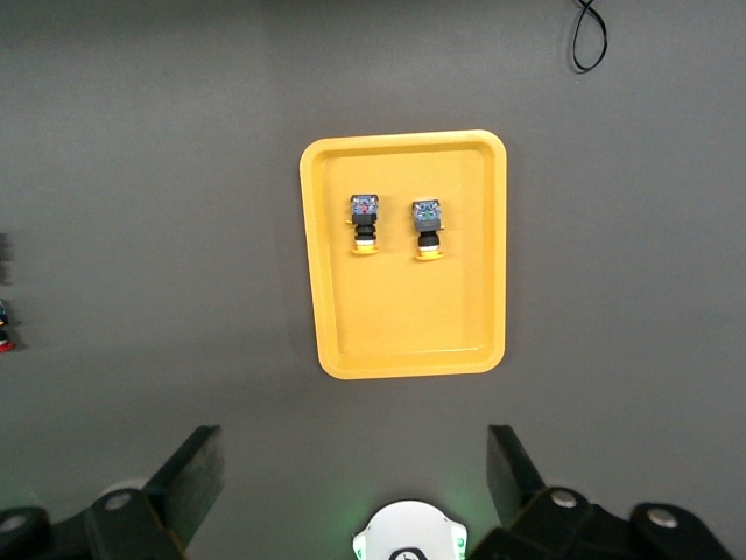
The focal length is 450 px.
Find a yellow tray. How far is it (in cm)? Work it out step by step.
Location: (398, 315)
Edges: (401, 134), (414, 375)
Apparent span = √((414 - 401)² + (375 - 134)²) = 241 px
Physical span ≈ 33.4 cm
Depth = focal length × physical span / apparent span = 450 × 33.4 / 241 = 62.4 cm
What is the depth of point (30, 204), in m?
0.627
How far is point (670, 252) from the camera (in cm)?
62.7
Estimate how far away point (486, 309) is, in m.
0.646
